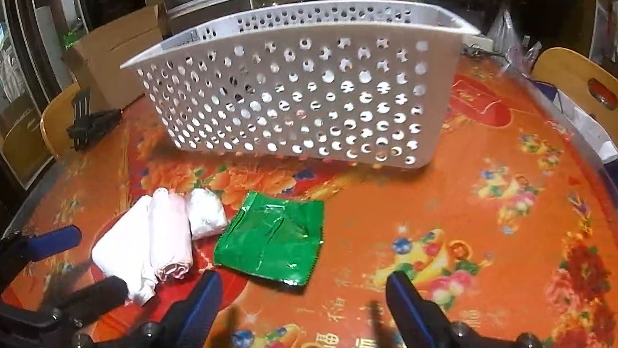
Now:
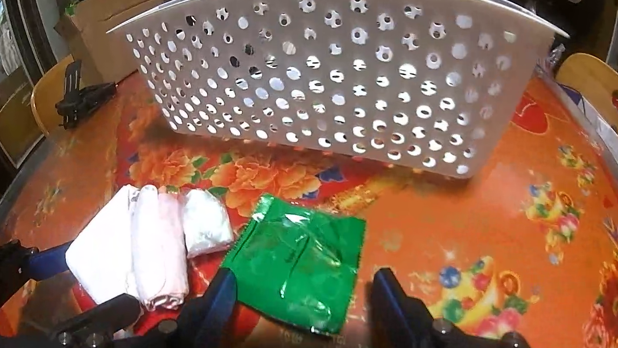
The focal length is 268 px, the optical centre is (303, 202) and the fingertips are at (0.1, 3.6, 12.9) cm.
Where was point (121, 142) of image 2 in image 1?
[131, 160]
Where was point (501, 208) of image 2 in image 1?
[453, 190]
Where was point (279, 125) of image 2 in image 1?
[261, 138]
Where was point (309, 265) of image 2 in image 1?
[283, 237]
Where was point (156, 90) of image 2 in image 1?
[162, 114]
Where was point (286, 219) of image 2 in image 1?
[267, 208]
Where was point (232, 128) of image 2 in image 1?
[226, 143]
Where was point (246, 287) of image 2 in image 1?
[235, 256]
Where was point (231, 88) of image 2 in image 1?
[222, 112]
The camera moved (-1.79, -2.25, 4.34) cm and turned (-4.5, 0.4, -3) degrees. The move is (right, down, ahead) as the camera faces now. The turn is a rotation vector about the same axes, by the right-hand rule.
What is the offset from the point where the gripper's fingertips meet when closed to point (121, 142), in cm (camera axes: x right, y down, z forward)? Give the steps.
Match in image 1: (131, 160)
Lens distortion: too large to triangulate
Depth by eye ≈ 25.2 cm
Right of the camera ≈ -21.1 cm
Down from the camera ≈ -7.0 cm
Offset = (right, down, depth) - fingertips = (-21.1, -7.0, 25.2) - (0.1, 3.6, 12.9) = (-21.2, -10.6, 12.3) cm
Between the fingers? no
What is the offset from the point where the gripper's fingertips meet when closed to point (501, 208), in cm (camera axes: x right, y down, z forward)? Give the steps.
Match in image 1: (453, 190)
Lens distortion: too large to triangulate
Depth by eye ≈ 15.1 cm
Right of the camera ≈ 14.1 cm
Down from the camera ≈ 0.4 cm
Offset = (right, down, depth) - fingertips = (14.1, 0.4, 15.1) - (0.1, 3.6, 12.9) = (14.0, -3.2, 2.2) cm
Between the fingers? no
